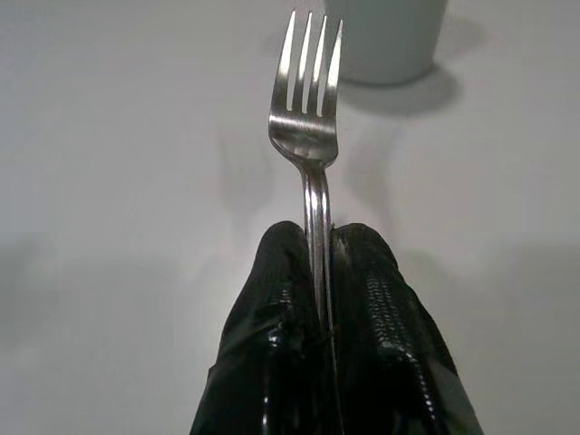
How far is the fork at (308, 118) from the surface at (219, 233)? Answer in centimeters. ~8.1 centimeters
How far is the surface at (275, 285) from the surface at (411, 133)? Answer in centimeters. ~18.8 centimeters
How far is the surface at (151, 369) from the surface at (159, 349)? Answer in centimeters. ~0.8 centimeters
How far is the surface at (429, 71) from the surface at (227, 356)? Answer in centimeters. ~27.4 centimeters
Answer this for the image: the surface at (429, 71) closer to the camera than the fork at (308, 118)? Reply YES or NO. NO.
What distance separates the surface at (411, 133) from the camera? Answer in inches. 9.0 inches, roughly.
